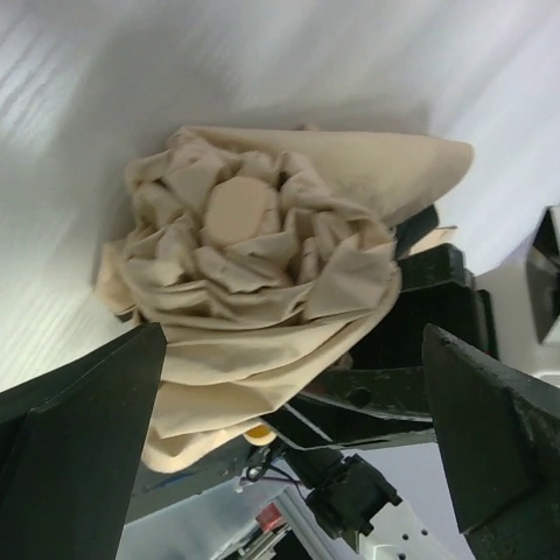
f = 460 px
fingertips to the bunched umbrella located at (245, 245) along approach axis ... 2.3 centimetres.
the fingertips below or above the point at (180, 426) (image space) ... Above.
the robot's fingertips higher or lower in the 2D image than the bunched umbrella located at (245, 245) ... Lower.
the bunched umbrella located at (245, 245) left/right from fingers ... 1.4 centimetres to the left.
